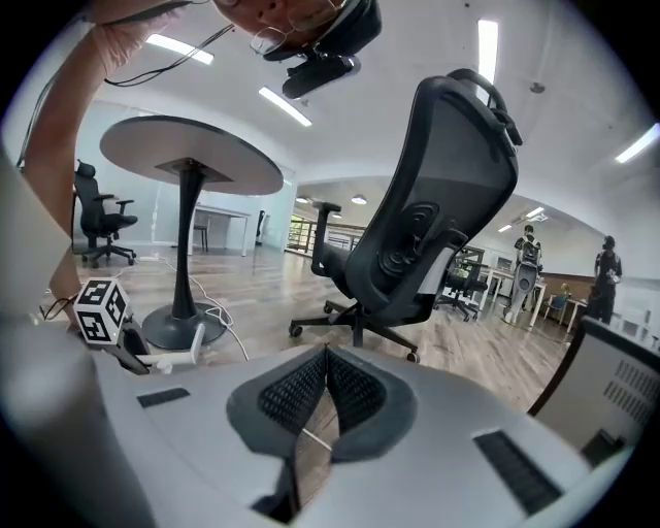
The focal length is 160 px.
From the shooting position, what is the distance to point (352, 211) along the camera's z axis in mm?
4714

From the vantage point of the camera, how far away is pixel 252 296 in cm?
107.7

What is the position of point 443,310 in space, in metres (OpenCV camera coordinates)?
(1.399, 0.534, 1.608)

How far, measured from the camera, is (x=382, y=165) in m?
2.83

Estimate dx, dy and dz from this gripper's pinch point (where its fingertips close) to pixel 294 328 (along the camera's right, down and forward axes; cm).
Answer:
(-16.5, 24.8, 61.6)

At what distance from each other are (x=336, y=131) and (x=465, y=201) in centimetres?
444.0

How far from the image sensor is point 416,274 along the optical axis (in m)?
0.41

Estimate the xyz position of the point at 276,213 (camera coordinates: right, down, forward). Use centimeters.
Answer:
(-150.4, -152.5, 417.6)

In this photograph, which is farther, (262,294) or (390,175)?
(390,175)

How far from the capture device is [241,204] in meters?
3.02

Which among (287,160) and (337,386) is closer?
(337,386)

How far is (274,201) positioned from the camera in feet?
13.61

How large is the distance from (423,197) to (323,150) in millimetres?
4392

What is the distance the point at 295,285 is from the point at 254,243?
258.6cm

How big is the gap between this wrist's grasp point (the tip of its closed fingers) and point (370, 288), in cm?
34.6

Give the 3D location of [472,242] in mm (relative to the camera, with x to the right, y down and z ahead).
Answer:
(3687, -629, 3125)

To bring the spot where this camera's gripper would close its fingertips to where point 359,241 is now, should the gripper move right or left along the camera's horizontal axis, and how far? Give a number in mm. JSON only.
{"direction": "right", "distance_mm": 93}

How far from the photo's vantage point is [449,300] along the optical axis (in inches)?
66.21

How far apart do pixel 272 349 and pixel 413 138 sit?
2.749ft

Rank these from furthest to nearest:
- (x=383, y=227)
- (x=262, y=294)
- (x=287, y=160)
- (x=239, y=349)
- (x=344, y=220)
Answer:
(x=344, y=220), (x=287, y=160), (x=262, y=294), (x=239, y=349), (x=383, y=227)

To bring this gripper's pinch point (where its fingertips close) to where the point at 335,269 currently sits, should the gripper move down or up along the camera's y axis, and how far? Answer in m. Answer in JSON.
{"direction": "up", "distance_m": 0.044}

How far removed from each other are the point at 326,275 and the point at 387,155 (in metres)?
3.42

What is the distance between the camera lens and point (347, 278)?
17.28 inches

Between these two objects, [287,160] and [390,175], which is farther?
[287,160]

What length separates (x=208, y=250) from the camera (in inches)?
94.32

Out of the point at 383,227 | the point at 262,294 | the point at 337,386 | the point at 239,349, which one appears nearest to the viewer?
the point at 337,386

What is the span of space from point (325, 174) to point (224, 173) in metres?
3.69
